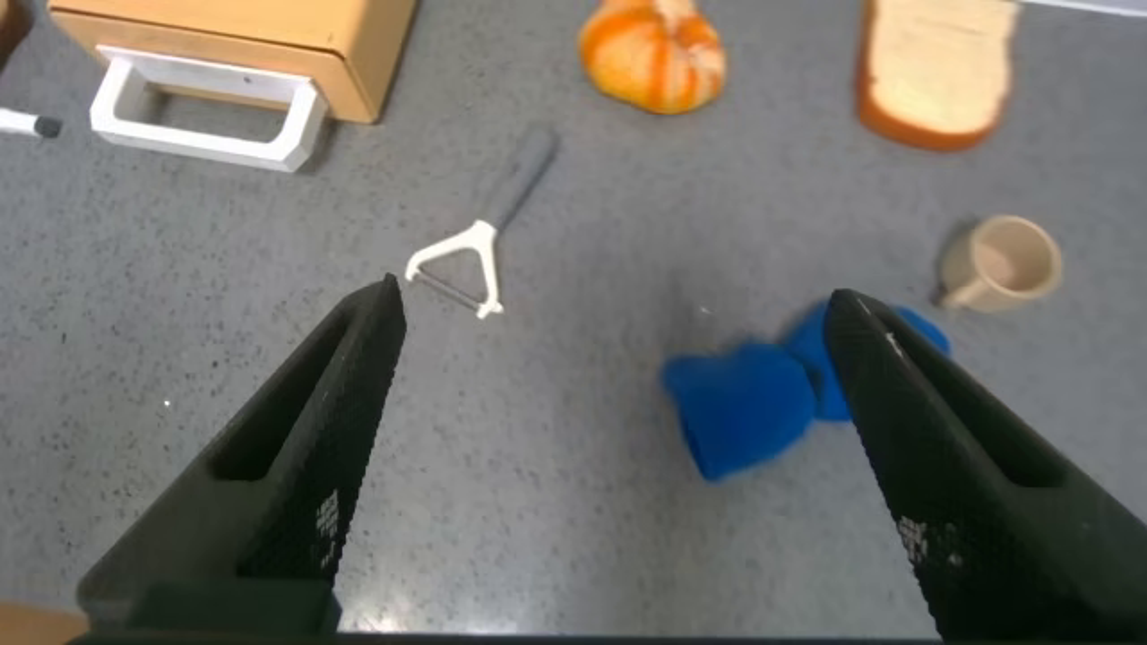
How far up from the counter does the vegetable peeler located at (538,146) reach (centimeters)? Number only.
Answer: 1.8
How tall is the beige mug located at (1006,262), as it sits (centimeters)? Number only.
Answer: 3.9
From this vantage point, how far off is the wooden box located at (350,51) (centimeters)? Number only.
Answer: 36.3
